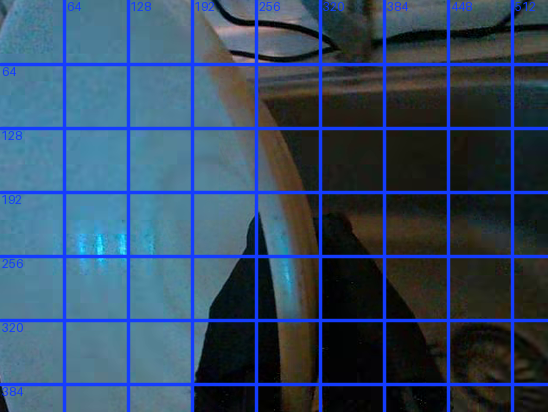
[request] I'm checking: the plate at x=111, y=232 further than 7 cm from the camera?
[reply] yes
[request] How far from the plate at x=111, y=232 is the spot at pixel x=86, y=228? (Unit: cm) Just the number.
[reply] 1.2
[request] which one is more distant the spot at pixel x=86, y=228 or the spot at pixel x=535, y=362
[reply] spot at pixel x=535, y=362
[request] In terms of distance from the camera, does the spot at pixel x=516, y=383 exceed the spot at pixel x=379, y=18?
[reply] no
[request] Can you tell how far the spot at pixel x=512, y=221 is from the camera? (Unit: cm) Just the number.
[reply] 34.6
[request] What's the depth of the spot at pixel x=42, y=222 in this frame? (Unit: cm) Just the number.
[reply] 14.8
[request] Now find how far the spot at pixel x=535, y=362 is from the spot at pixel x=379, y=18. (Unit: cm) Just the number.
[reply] 36.4
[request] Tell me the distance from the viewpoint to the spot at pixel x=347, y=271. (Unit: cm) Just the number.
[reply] 6.9
